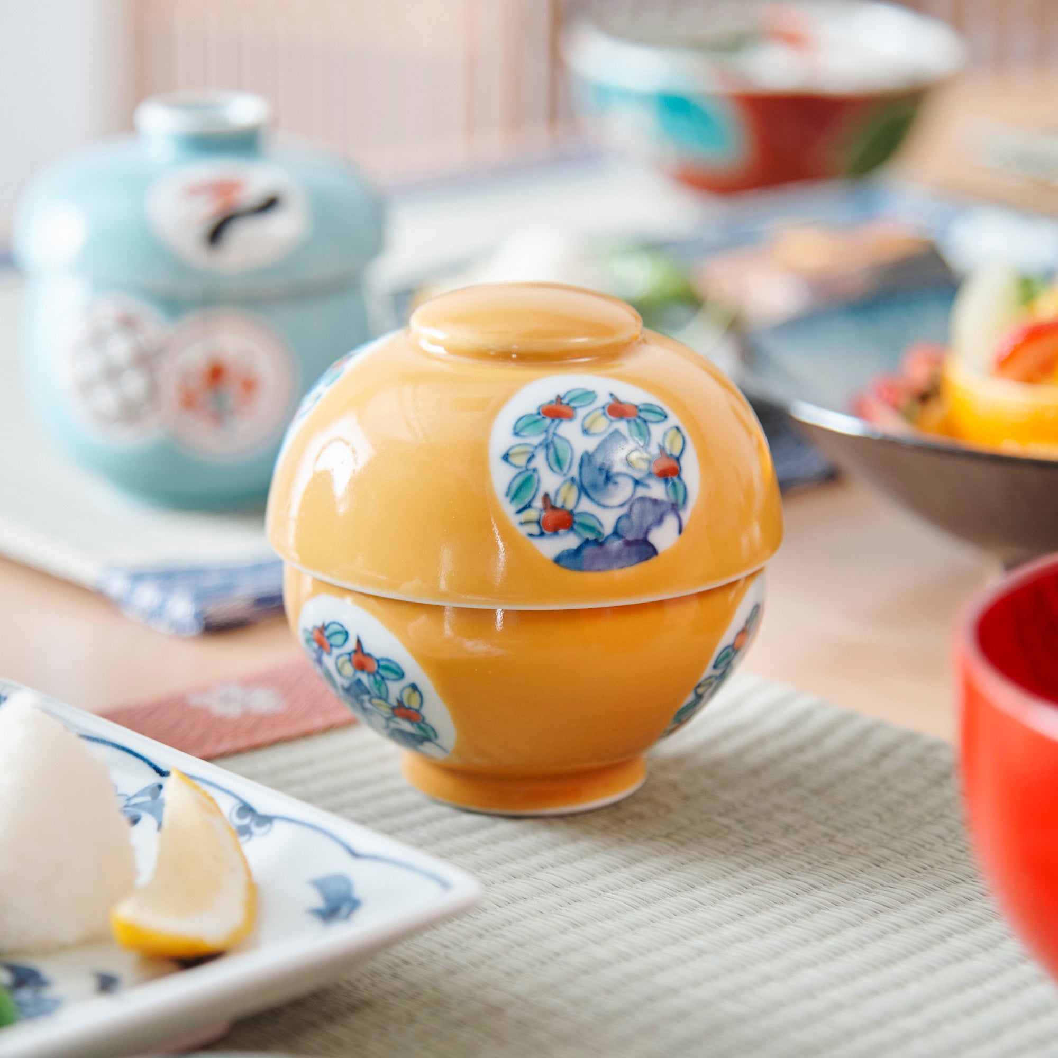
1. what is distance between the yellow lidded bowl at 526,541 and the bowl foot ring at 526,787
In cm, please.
5.8 centimetres.
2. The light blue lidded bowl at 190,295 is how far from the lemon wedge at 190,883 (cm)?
24.2 centimetres.
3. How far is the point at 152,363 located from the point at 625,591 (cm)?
21.1 centimetres.
